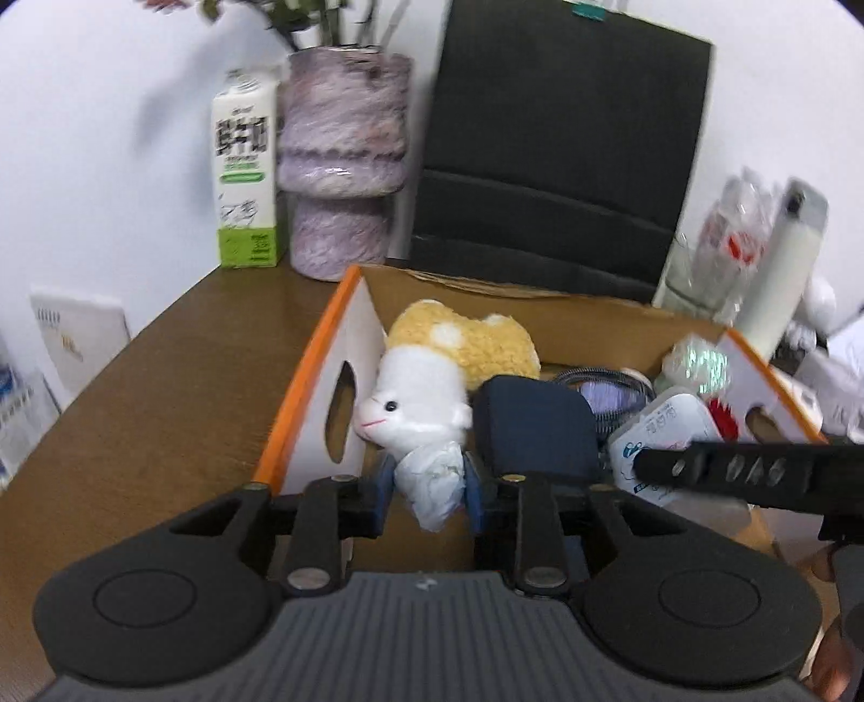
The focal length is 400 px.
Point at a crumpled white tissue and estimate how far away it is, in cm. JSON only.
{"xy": [432, 478], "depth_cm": 12.5}
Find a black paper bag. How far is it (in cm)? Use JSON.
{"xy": [557, 135], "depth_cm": 30.8}
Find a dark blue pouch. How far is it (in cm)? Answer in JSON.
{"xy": [532, 427], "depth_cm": 20.2}
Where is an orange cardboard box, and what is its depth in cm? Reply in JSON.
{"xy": [319, 373], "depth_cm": 18.7}
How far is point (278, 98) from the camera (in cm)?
32.5
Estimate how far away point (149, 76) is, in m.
0.372
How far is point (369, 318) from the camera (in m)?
0.280
